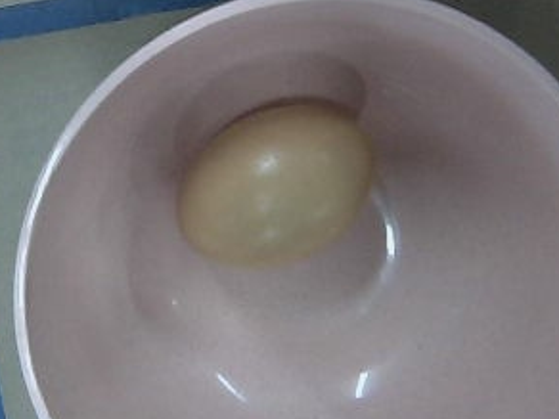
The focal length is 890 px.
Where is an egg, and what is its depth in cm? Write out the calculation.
Position in the image: (280, 182)
Edge pixels: (183, 232), (367, 140)
Apparent size = sqrt((367 - 183)^2 + (232 - 140)^2) = 206 px
Actual size ≈ 5.9 cm
Depth = focal length * actual size / apparent size = 890 * 5.9 / 206 = 25.5 cm
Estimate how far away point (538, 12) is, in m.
0.269
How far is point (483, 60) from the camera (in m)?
0.210
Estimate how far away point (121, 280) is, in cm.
25.3
